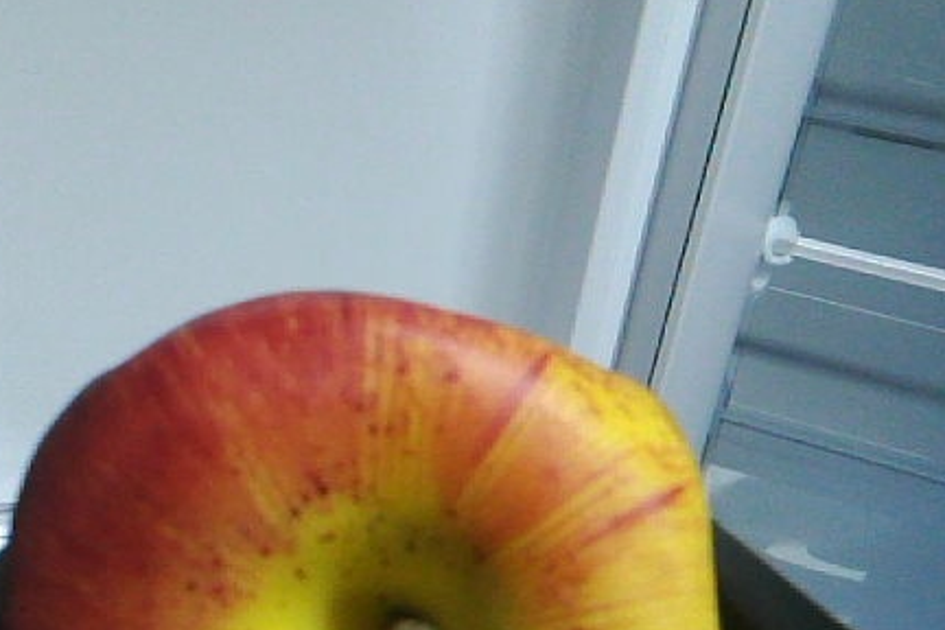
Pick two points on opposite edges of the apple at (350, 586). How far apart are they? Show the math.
True size ≈ 5.8 cm
Edges: (5, 586), (714, 586)
Apparent size = 714 − 5 = 709 px
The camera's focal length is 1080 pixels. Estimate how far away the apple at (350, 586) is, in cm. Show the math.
Distance from the camera = focal length × true size / apparent size = 1080 × 5.8 / 709 = 8.8 cm
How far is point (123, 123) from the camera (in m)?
0.417
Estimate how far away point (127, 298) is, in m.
0.456
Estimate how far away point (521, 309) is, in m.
0.478
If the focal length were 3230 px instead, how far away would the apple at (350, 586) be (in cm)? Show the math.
Distance from the camera = focal length × true size / apparent size = 3230 × 5.8 / 709 = 26.4 cm
